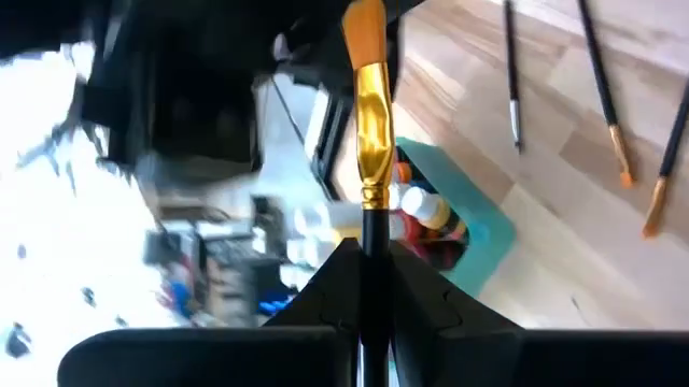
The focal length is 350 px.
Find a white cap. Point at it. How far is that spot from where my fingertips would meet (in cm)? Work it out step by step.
Where the fingertips would meet: pixel (379, 257), depth ≈ 11.0 cm
White cap: pixel (420, 202), depth ≈ 32.2 cm
Forward = object depth - fingertip depth = 32.2 - 11.0 = 21.2 cm
Right of the fingertips ≈ 5.8 cm
Down from the fingertips ≈ -1.3 cm
Straight-line distance = √(forward² + right² + down²) = √(21.2² + 5.8² + (-1.3)²) = 22.0 cm
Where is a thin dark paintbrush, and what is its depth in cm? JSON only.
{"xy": [515, 117], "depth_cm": 33.9}
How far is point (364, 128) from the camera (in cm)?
9.2
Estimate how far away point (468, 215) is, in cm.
31.3
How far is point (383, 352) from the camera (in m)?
0.09
